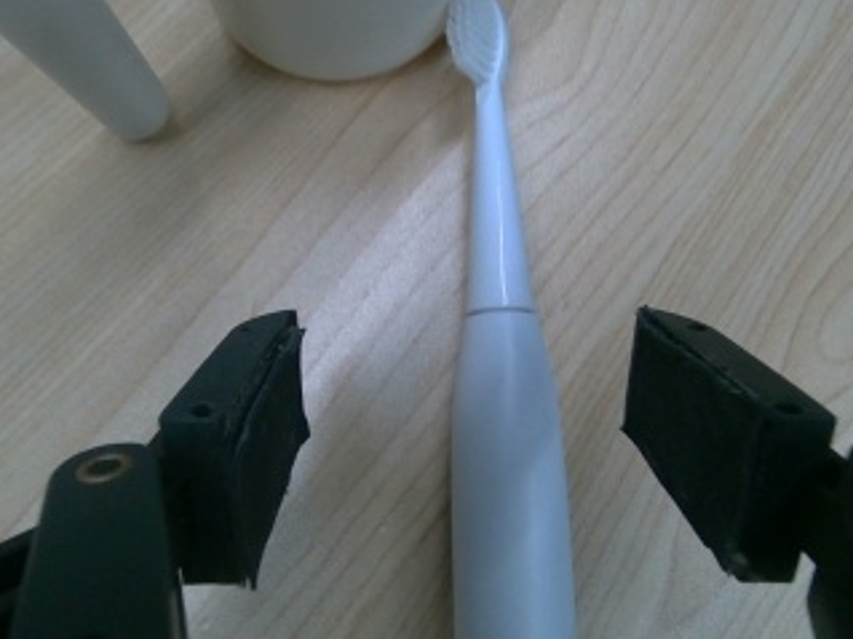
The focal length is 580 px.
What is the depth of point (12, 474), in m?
0.134
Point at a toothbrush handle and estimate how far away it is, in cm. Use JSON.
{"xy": [514, 602], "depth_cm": 11.3}
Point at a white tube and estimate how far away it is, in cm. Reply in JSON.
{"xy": [65, 30], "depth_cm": 10.6}
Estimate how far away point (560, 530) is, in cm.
12.0
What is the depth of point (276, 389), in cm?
8.6
